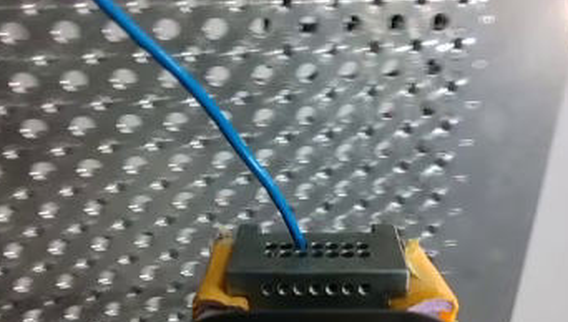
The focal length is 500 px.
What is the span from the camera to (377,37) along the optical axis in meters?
0.226

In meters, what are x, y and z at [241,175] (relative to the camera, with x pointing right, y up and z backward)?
(-0.021, -0.007, -0.245)

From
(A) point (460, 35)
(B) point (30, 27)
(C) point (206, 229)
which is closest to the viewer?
(B) point (30, 27)

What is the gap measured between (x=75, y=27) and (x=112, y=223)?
0.299ft

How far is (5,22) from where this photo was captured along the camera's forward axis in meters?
0.208

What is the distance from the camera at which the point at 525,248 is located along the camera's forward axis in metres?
0.283

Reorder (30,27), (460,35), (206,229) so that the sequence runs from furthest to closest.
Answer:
(206,229), (460,35), (30,27)

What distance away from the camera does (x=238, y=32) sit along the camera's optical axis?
21.9 centimetres

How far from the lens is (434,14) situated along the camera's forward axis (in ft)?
0.740

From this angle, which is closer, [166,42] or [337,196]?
[166,42]

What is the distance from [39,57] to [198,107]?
66 millimetres

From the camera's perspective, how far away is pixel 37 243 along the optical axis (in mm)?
245

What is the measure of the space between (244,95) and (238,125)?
0.047 ft

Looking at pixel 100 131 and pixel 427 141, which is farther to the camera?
pixel 427 141

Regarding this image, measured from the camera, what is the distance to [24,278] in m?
0.252

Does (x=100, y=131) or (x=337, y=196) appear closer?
(x=100, y=131)

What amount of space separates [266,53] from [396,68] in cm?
6.1

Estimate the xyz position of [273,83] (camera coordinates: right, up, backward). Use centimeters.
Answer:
(-0.5, 3.5, -22.9)

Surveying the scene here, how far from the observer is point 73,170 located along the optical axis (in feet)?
0.767

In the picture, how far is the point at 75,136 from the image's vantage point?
22.8 centimetres

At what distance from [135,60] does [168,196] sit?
0.065 meters

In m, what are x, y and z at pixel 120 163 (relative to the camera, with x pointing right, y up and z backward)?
(-0.075, -0.001, -0.235)

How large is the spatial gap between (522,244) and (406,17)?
0.151 meters
